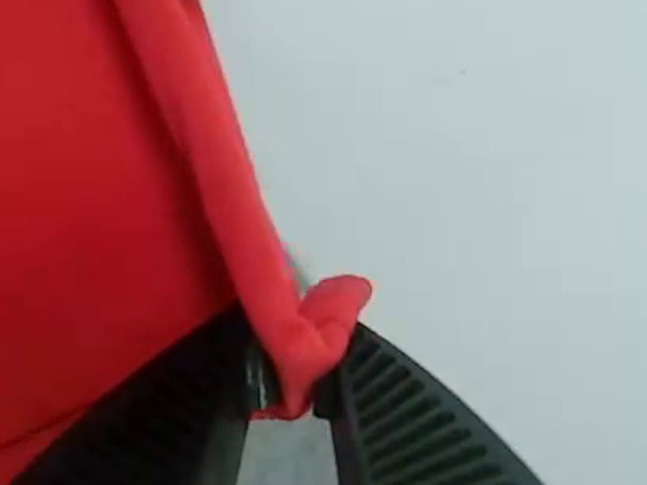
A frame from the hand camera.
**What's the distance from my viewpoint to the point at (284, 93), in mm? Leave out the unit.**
359

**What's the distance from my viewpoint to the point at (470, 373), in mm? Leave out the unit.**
371

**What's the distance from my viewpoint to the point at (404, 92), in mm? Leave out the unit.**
344

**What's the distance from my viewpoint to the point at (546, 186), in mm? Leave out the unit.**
343

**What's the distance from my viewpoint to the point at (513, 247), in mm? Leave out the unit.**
351

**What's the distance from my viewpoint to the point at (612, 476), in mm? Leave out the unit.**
370

